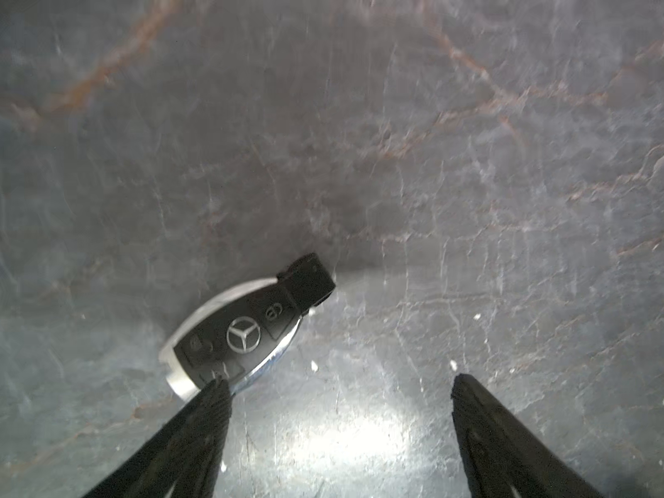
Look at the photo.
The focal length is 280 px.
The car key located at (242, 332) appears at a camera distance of 11 centimetres.
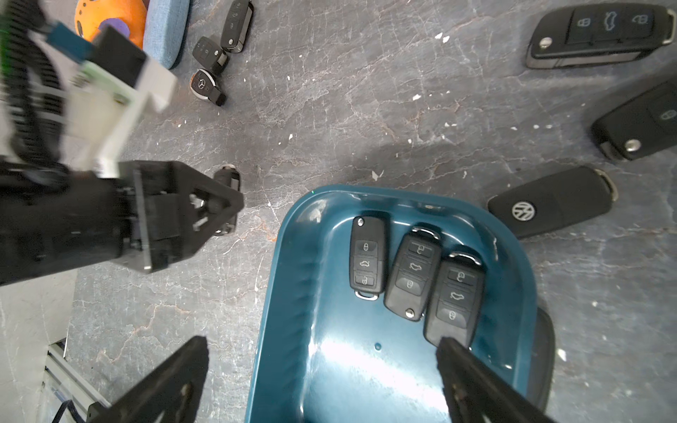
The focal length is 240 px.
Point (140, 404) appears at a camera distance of 6 centimetres.
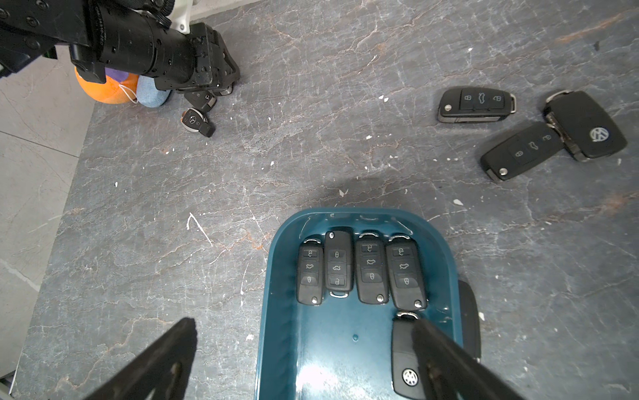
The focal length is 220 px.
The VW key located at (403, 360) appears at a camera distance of 21 centimetres.
